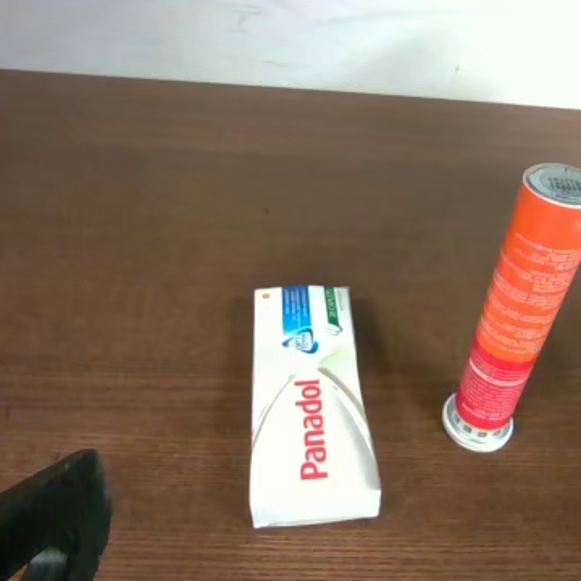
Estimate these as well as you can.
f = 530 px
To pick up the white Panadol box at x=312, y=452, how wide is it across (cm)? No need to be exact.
5 centimetres
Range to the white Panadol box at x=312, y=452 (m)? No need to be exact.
0.21 metres
